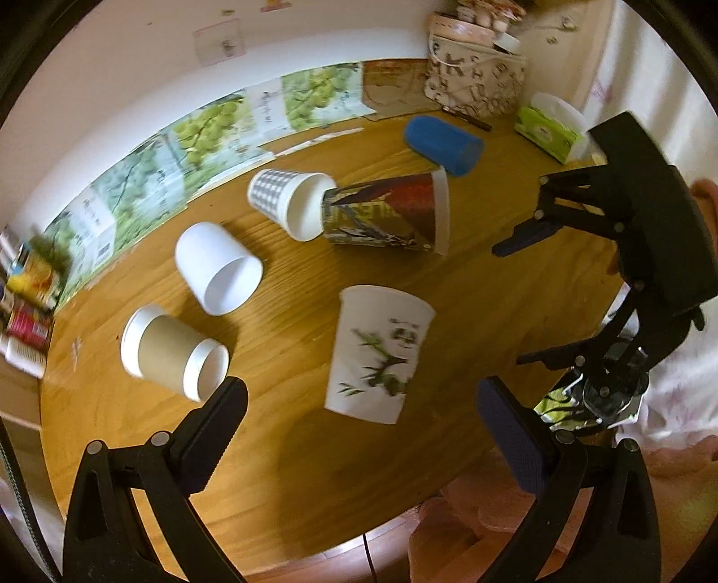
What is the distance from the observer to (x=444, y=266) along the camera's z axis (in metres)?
0.27

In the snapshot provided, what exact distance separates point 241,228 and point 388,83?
1.409 feet

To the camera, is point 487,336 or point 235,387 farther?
point 487,336

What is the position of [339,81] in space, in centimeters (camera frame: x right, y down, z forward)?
(-3.8, -40.0, 38.5)

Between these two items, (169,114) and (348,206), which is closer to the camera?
(348,206)

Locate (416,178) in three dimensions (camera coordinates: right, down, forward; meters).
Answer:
(0.049, -0.106, 0.221)

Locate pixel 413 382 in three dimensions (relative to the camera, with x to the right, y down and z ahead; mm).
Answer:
(45, 68, 219)

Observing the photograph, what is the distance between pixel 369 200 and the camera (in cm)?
22.7

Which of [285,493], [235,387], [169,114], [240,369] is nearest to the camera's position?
[235,387]

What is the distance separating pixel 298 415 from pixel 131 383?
199 mm

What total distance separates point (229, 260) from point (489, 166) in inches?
15.17

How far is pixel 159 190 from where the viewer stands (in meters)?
0.36

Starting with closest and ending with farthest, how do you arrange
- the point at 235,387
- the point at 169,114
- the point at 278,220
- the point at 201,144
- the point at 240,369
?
the point at 235,387
the point at 240,369
the point at 278,220
the point at 169,114
the point at 201,144

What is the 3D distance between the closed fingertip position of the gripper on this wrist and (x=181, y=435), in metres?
0.09

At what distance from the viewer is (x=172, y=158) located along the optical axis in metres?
0.34

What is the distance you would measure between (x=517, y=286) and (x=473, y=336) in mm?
82

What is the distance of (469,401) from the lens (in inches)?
8.24

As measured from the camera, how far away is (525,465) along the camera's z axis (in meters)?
0.06

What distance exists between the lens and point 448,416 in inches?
8.05

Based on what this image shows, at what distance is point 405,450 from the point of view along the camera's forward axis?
0.19 metres

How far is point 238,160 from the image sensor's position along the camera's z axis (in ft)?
1.22

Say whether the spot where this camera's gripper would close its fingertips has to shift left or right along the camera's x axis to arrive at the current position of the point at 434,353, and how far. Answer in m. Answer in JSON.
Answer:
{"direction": "right", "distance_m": 0.065}

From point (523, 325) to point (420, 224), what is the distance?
0.14 metres

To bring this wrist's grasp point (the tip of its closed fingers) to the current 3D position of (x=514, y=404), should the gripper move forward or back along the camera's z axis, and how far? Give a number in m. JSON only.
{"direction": "back", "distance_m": 0.046}

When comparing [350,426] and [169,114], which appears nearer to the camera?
[350,426]

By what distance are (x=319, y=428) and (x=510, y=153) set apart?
502mm

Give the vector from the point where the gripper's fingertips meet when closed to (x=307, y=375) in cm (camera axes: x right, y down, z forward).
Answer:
(-4.3, 2.8, 9.3)
